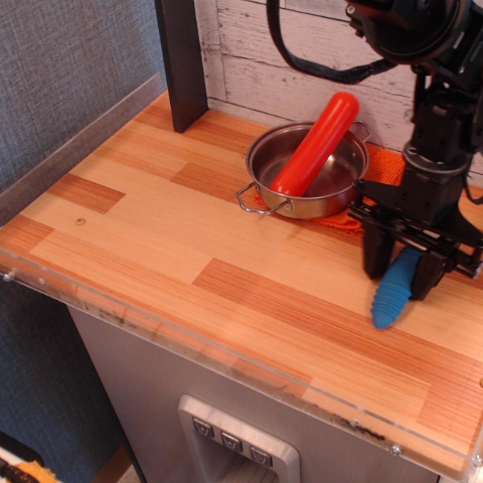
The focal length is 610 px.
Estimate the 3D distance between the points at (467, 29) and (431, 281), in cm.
17.3
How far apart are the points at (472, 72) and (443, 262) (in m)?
0.132
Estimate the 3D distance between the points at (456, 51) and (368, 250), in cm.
16.6
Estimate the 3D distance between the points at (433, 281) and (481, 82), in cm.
14.1
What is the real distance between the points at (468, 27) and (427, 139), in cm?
7.9
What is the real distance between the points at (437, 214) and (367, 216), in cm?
5.0
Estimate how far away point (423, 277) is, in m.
0.418
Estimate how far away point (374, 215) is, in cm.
42.3
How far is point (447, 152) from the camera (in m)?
0.362
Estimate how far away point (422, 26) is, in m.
0.257
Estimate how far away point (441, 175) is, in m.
0.368
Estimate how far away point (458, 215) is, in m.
0.410
